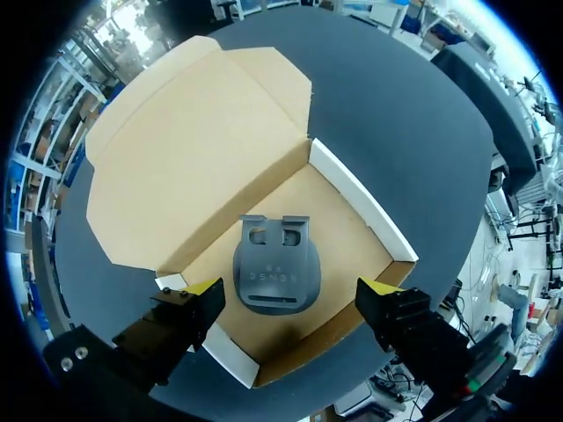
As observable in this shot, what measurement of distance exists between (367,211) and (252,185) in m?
0.106

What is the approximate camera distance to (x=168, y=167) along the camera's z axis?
13.3 centimetres

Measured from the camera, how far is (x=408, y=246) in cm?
13.8

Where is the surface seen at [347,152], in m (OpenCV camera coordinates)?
(0.065, -0.074, 0.194)

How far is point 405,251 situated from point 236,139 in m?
0.178

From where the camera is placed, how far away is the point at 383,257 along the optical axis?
0.570 ft

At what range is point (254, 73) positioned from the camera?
0.442ft

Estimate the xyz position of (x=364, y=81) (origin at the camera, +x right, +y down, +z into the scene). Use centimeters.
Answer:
(11.6, -21.2, 21.3)

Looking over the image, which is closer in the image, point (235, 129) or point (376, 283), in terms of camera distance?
point (376, 283)

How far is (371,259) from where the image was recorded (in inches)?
6.86

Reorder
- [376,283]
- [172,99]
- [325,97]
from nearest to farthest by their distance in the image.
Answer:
[376,283] < [172,99] < [325,97]

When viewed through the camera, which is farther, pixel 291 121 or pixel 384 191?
pixel 384 191

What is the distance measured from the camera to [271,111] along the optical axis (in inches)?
5.70

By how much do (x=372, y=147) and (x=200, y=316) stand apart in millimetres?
229

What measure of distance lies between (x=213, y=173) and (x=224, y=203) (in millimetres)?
27

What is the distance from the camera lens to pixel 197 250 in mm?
169

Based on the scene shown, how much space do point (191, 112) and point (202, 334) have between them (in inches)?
6.73

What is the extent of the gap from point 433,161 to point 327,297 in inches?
8.84

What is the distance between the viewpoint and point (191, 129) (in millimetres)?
133

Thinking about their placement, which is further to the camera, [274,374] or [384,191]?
[384,191]

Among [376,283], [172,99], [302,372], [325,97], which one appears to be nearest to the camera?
[376,283]

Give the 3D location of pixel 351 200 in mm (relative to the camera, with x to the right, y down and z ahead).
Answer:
(60, -17, 174)

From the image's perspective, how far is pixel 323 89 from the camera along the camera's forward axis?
21.0 centimetres
